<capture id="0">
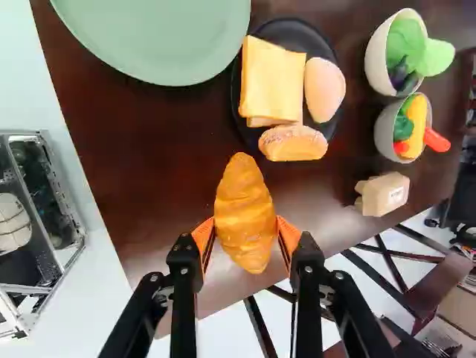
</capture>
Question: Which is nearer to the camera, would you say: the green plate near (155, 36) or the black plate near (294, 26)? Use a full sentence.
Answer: Of the green plate near (155, 36) and the black plate near (294, 26), the lower depth value goes to the green plate.

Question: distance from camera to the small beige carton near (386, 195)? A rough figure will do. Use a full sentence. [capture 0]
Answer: The camera depth at the small beige carton near (386, 195) is 440 mm.

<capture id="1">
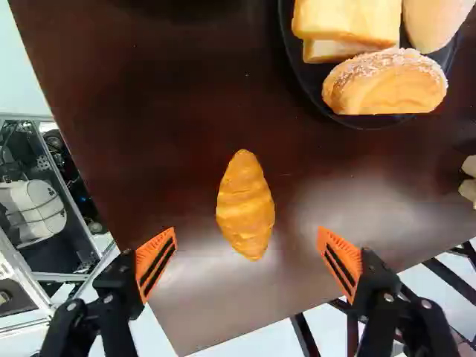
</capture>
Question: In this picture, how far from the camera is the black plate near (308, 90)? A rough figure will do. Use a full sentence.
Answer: From the viewpoint of this photo, the black plate near (308, 90) is 189 mm away.

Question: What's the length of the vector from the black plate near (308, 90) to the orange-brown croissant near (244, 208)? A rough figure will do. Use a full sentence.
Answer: Taking depth into account, the black plate near (308, 90) and the orange-brown croissant near (244, 208) are 142 mm apart.

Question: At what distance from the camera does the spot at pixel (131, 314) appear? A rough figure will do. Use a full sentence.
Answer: The spot at pixel (131, 314) lies at roughly 113 mm from the camera.

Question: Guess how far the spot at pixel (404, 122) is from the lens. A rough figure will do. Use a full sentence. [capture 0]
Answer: Looking through the camera, the spot at pixel (404, 122) is about 397 mm away.

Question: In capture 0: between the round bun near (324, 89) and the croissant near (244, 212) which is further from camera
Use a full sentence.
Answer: Of the round bun near (324, 89) and the croissant near (244, 212), the more remote from the camera is the round bun.

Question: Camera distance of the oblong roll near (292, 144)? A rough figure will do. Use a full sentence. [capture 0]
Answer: Judging by eye, the oblong roll near (292, 144) is 306 mm from the camera.

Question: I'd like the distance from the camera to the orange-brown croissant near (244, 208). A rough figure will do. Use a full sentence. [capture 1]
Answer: The orange-brown croissant near (244, 208) appears at a camera distance of 187 mm.

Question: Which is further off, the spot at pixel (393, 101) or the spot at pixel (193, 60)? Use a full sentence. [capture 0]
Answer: Of the spot at pixel (393, 101) and the spot at pixel (193, 60), the one with the larger depth is the spot at pixel (393, 101).

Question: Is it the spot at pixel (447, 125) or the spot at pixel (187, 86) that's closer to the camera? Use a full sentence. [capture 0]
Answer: Between the spot at pixel (447, 125) and the spot at pixel (187, 86), the one that comes first in depth is the spot at pixel (187, 86).

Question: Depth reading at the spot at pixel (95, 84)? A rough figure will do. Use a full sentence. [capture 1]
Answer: In camera coordinates, the spot at pixel (95, 84) has a depth of 163 mm.

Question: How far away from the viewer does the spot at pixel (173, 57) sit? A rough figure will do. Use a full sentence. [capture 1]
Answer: In camera coordinates, the spot at pixel (173, 57) has a depth of 170 mm.

